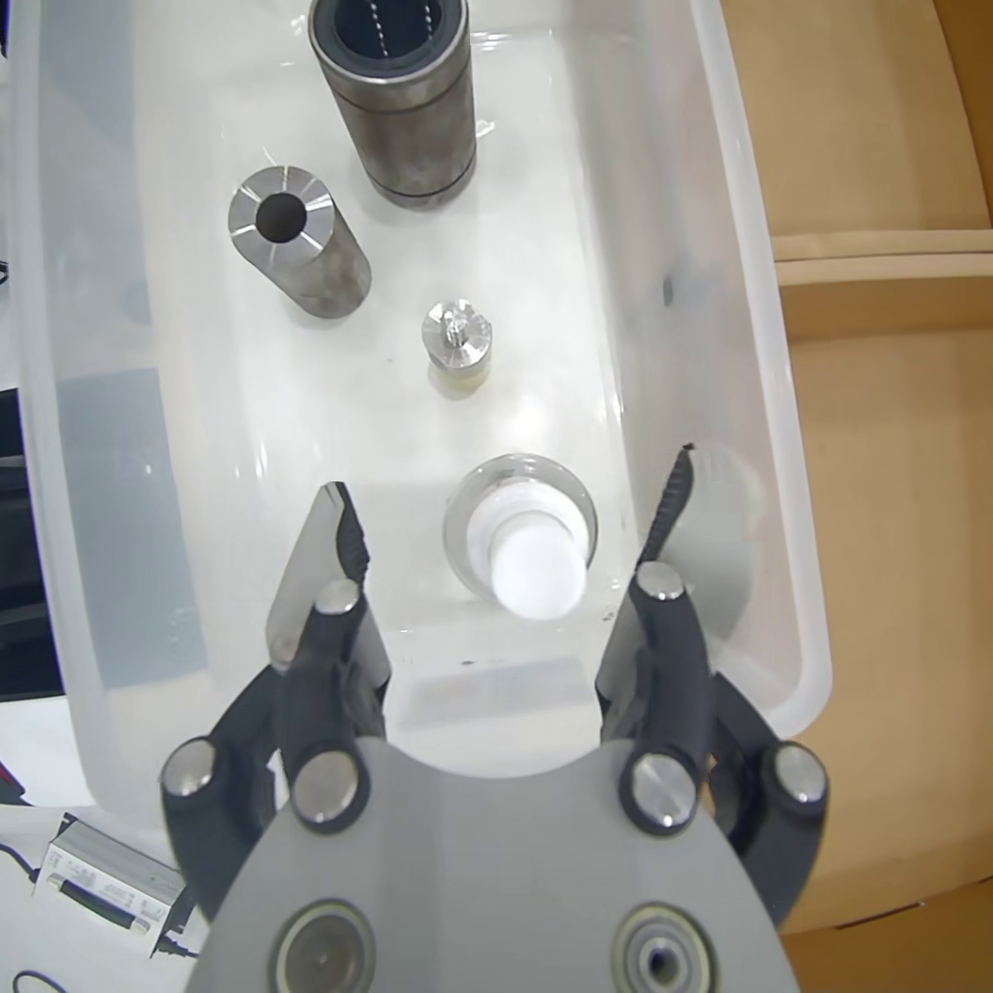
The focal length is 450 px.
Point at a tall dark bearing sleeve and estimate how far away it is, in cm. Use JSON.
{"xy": [396, 105], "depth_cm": 14.3}
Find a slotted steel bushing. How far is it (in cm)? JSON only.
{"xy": [301, 240], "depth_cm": 15.4}
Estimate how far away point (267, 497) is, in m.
0.20
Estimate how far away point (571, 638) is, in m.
0.20
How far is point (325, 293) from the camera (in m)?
0.18
